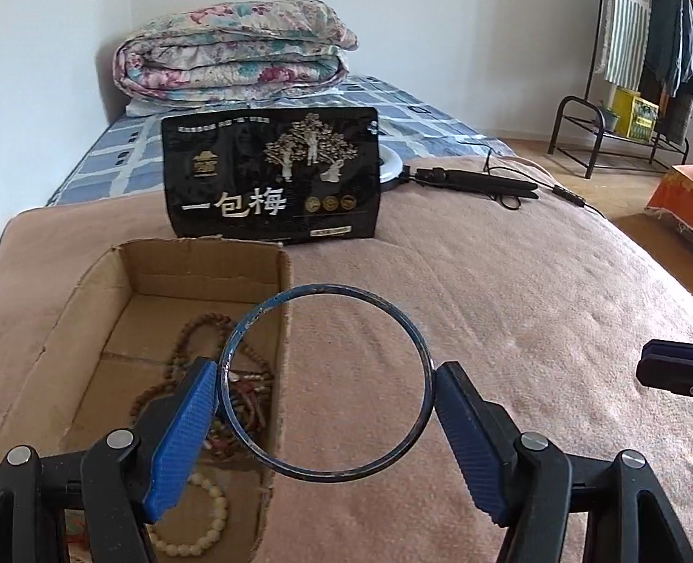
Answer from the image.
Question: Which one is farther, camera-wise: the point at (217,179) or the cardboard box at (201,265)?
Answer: point at (217,179)

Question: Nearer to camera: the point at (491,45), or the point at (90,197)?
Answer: point at (90,197)

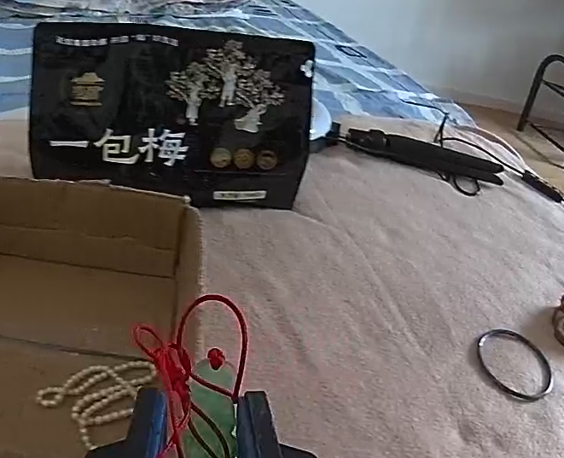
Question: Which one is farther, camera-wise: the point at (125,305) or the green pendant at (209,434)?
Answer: point at (125,305)

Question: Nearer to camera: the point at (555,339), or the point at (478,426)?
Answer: point at (478,426)

